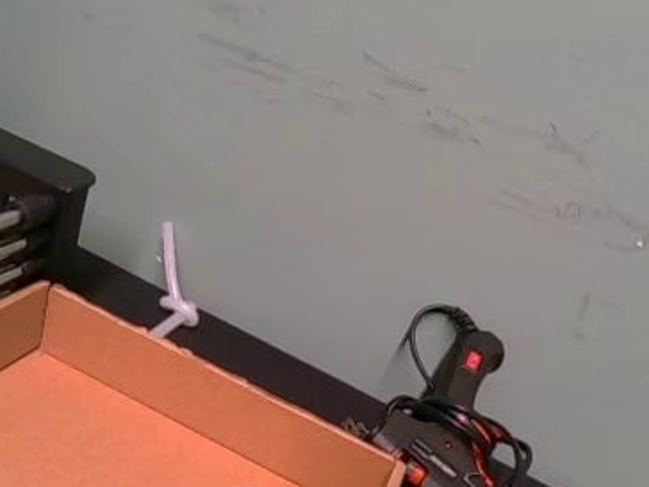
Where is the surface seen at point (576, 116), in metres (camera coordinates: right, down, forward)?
(0.130, -0.065, 0.358)

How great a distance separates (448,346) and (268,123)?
170mm

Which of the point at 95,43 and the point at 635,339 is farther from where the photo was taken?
the point at 95,43

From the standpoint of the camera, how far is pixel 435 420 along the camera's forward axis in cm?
34.7

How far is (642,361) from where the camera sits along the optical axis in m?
0.380

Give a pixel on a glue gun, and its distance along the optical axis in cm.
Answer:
(462, 430), 34.2 cm

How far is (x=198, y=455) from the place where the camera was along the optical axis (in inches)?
13.23

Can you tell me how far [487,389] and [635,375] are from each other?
0.282ft

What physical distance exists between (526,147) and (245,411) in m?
0.200

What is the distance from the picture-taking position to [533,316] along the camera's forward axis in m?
0.396

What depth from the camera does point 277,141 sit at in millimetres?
419

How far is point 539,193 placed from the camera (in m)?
0.376

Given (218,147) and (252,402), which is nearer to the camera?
(252,402)

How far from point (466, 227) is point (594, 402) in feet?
0.421

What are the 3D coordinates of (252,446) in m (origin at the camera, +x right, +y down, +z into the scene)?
(-0.035, 0.100, 0.342)

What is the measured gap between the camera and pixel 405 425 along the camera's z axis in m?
0.342

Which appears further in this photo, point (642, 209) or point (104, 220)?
point (104, 220)

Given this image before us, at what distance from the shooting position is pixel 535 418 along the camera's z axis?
0.411m
